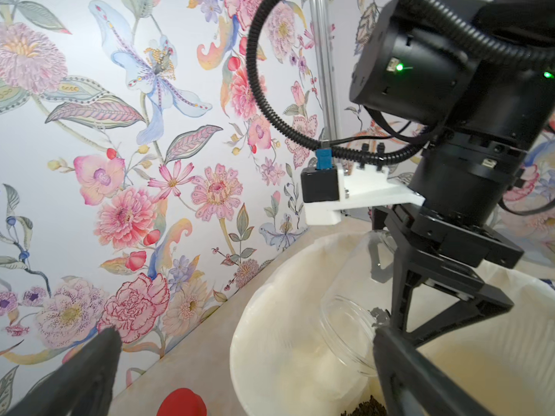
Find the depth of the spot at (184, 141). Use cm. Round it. 55 centimeters
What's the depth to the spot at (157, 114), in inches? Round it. 20 inches
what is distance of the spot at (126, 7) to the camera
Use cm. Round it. 43 centimeters
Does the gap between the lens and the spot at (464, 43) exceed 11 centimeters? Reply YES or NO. YES
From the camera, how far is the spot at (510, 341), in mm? 277 millimeters
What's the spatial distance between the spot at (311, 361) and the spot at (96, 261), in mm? 415 millimeters
